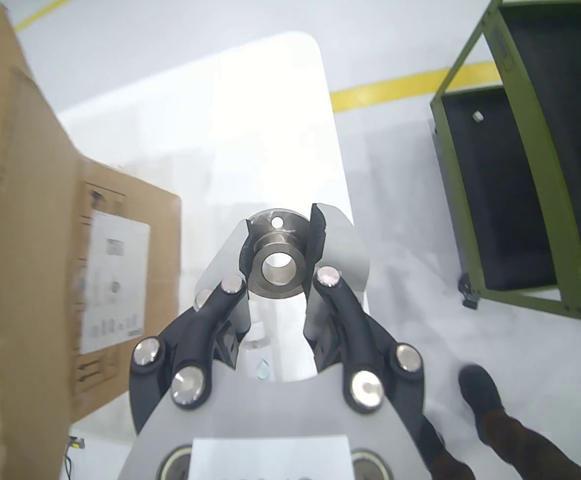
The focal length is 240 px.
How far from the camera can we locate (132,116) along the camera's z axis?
0.366 metres

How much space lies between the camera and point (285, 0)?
1.066 metres

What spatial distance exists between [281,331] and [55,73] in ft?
6.920

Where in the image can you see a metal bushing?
(277, 270)

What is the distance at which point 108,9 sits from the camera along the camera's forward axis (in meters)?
1.265

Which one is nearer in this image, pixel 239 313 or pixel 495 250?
pixel 239 313

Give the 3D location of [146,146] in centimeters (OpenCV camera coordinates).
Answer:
(-23.5, -15.1, 35.7)

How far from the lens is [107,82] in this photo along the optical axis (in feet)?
3.911

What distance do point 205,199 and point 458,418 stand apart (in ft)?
3.441

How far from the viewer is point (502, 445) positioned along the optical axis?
59.5 centimetres

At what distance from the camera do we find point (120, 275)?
0.226 metres

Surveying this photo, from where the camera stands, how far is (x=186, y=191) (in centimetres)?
34.0

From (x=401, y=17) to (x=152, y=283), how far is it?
141.1 cm

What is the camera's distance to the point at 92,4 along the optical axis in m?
1.292

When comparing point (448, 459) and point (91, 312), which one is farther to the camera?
point (448, 459)

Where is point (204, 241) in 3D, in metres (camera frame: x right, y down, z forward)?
(-0.124, 0.002, 0.331)

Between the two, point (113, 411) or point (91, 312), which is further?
point (113, 411)

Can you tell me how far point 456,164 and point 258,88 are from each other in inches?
26.46
